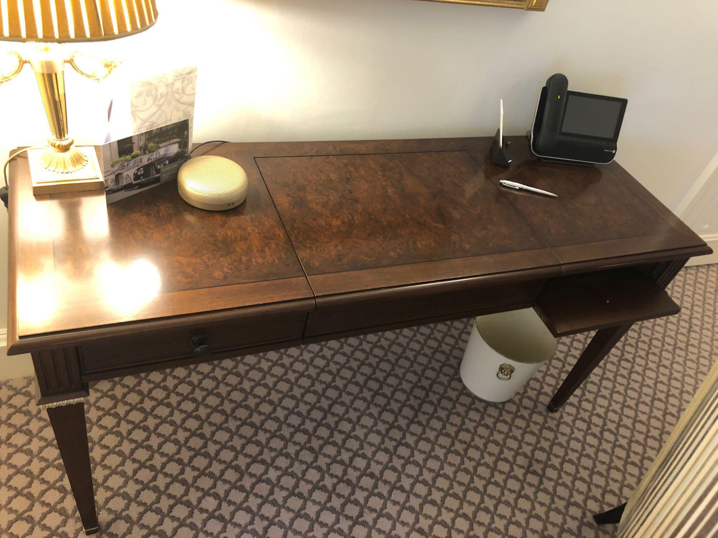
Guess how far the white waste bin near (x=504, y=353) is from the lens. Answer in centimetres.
212.4
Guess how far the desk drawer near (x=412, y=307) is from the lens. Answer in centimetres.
157.7
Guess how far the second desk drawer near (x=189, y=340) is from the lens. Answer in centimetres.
137.5
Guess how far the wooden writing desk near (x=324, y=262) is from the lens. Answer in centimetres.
143.7
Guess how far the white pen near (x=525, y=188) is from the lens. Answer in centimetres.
178.1
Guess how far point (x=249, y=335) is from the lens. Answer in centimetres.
143.1
